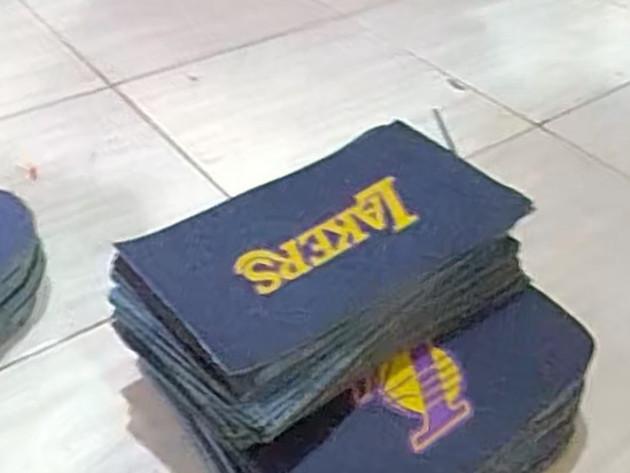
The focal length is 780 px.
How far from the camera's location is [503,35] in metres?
1.11

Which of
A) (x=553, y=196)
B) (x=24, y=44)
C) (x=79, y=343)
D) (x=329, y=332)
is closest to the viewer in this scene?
(x=329, y=332)

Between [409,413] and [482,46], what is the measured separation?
0.73 metres

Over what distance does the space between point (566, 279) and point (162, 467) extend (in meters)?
0.41

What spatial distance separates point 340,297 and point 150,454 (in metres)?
0.21

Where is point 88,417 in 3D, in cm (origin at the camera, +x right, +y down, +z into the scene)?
(-18.4, 14.7, 63.8)

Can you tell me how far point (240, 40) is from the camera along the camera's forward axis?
1.16 meters

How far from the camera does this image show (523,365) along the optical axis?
22.89 inches

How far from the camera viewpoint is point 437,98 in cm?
102.6

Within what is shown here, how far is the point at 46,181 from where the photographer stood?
0.87 m

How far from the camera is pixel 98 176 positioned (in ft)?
2.88

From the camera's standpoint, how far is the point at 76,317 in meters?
0.71

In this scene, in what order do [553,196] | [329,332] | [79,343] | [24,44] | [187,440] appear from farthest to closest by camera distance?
[24,44], [553,196], [79,343], [187,440], [329,332]

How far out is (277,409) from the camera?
489mm

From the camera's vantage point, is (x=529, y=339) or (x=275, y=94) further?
(x=275, y=94)

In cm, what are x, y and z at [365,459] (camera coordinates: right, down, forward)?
(3.4, 14.9, 52.3)

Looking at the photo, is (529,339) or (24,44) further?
(24,44)

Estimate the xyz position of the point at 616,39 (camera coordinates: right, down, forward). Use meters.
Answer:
(0.427, -0.279, 1.103)

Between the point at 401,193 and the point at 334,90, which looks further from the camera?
the point at 334,90

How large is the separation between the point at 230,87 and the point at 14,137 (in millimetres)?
280

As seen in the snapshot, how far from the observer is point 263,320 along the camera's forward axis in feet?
1.70

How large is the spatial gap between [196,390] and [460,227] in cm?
22.3

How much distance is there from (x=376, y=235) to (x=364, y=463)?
0.533 feet
